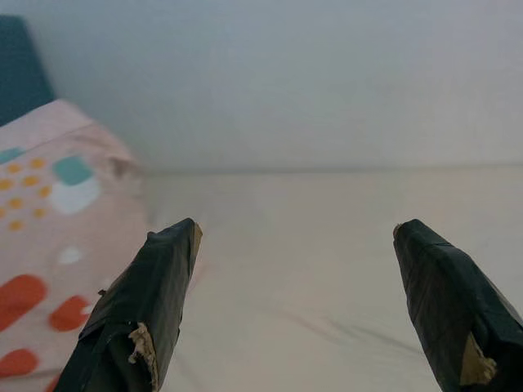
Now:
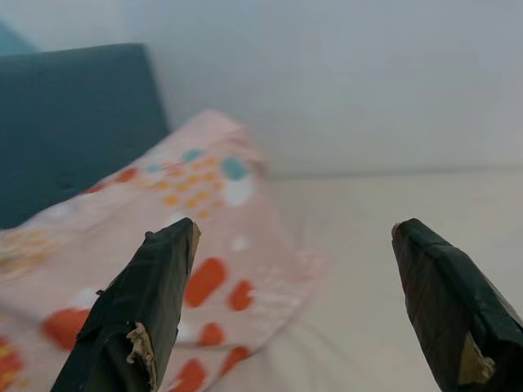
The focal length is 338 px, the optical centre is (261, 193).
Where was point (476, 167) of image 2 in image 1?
[381, 170]
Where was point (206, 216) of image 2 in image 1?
[19, 227]
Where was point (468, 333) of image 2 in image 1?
on the gripper
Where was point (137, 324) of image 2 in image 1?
on the gripper
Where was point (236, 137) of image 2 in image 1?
[84, 135]
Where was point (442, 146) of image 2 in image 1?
[347, 148]
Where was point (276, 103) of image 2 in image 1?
[178, 94]
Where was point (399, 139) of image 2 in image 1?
[305, 138]
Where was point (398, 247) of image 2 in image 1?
on the gripper
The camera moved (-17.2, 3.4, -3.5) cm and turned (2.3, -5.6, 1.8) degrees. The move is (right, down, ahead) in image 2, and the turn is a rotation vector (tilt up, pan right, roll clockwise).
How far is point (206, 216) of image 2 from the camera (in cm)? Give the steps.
Same point in image 1: (19, 227)
Lens distortion: small
Corrected for the turn = (19, 227) rotated by (-2.3, 5.6, -1.8) degrees = (66, 245)
Parallax in x = 66 - 206 = -140 px
Pixels from centre = 66 - 261 = -195 px
Depth = (focal length · move right - pixels from centre · move ahead) / parallax = (338 · (-17.2) - (-195) · (-3.5)) / (-140) = (-5813.6 - 682.5) / (-140) = -6496.1 / (-140) = 46.4 cm
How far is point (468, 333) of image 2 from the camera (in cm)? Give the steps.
Same point in image 1: it moves with the camera, so can't triangulate
Depth ≈ 6.6 cm
